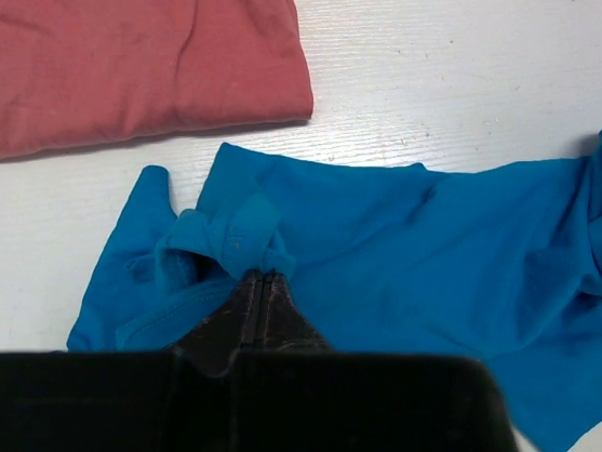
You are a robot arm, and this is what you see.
- Along the viewing direction, how far away is point (424,276)?
(A) 17.5 cm
(B) 26.2 cm
- (B) 26.2 cm
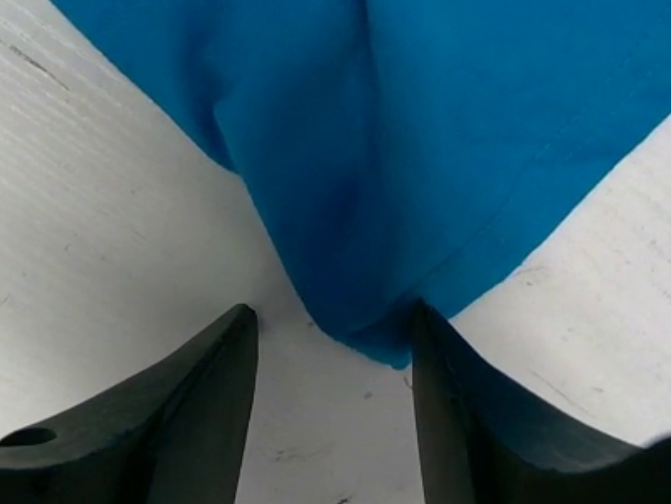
- Along the viewing direction, how far away is point (560,231)?
(A) 6.7 cm
(B) 14.6 cm
- (B) 14.6 cm
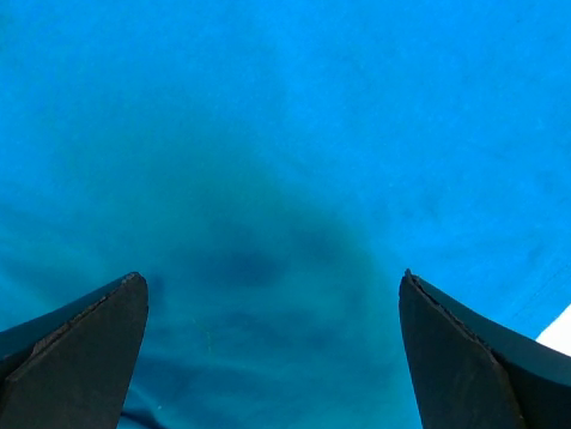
- Along the viewing direction, how far away is point (8,66)?
(A) 2.3 cm
(B) 8.4 cm
(C) 16.0 cm
(D) 4.4 cm
- (C) 16.0 cm
